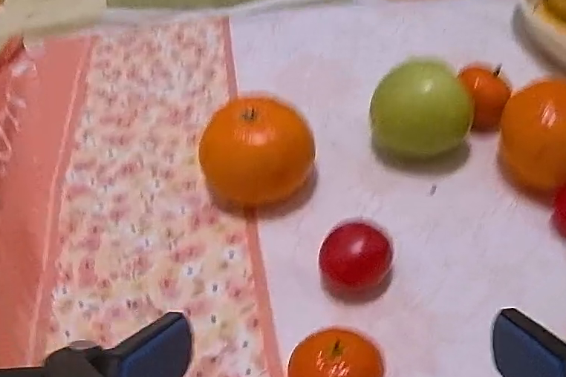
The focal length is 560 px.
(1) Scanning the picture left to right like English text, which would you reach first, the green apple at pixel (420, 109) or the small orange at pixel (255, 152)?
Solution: the small orange
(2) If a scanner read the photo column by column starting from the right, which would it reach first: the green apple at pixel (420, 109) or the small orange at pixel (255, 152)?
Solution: the green apple
